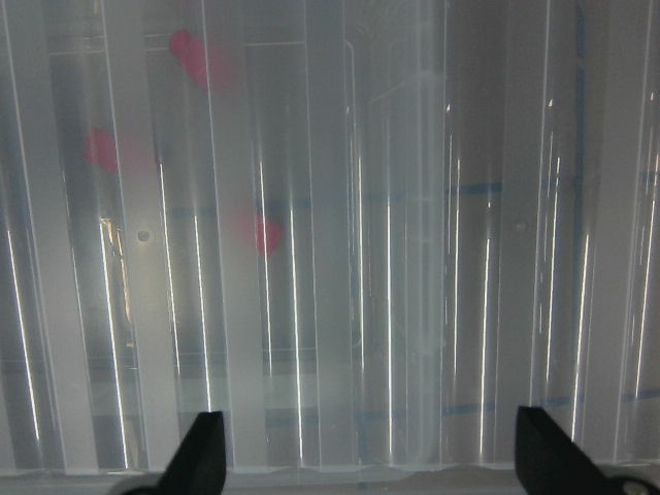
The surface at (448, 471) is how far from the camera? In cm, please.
53.5 cm
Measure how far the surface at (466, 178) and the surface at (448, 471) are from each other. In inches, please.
12.9 in
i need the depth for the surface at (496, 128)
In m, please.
0.474 m
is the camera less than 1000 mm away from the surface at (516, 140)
yes
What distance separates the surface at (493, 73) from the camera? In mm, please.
465 mm
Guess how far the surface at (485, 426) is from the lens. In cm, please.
52.8 cm
